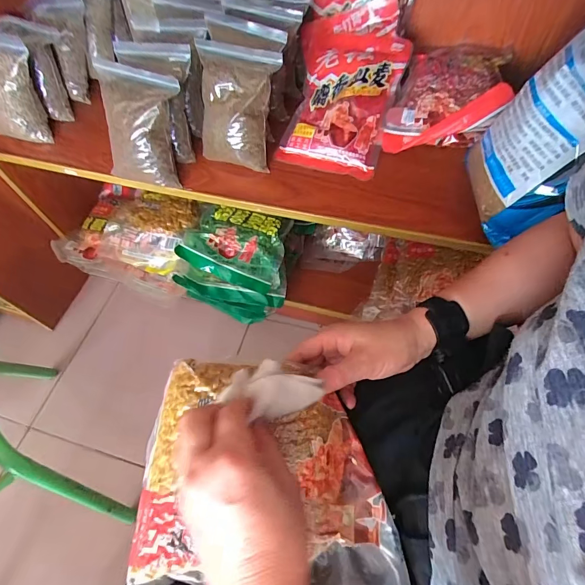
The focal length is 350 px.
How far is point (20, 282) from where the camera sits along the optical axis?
0.809 m

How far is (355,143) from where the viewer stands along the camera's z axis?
576 mm

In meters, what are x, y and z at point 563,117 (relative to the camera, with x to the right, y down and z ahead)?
(0.296, -0.191, 0.386)

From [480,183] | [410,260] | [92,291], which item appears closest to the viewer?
[480,183]

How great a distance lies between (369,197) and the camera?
0.554 metres

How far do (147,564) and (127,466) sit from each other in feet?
1.819

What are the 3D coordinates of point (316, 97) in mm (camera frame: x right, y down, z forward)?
(42, -335, 607)

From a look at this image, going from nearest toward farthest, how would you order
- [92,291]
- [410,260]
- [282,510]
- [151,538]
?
1. [282,510]
2. [151,538]
3. [410,260]
4. [92,291]

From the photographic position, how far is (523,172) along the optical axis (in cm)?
42.4

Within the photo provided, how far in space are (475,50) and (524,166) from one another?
342mm

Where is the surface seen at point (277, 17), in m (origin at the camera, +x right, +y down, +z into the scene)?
(-0.024, -0.434, 0.557)

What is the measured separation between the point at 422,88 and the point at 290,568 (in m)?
0.631

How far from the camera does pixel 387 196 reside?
1.816ft

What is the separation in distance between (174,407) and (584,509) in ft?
0.930

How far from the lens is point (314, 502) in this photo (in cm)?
29.1

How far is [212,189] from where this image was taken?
22.79 inches

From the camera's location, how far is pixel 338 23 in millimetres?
610

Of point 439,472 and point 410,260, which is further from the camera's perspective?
point 410,260

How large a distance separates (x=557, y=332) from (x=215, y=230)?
1.967ft

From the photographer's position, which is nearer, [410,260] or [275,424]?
[275,424]

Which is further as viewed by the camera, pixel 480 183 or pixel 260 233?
pixel 260 233

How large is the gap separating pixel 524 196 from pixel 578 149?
6.6 centimetres

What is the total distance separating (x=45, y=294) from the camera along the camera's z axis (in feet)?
2.814
